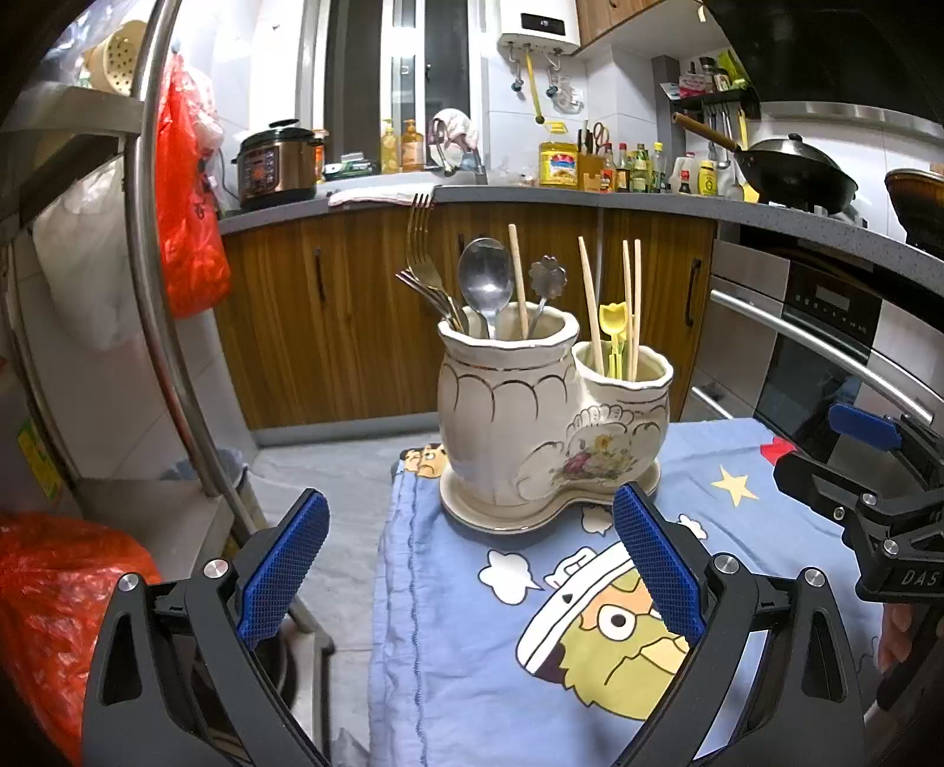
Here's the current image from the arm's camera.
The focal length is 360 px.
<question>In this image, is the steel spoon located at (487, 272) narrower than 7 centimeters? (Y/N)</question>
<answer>Y</answer>
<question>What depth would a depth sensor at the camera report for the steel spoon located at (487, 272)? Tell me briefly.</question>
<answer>About 23 centimeters from the camera.</answer>
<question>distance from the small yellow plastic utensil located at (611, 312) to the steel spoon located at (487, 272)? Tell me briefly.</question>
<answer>Looks like 11 centimeters.</answer>
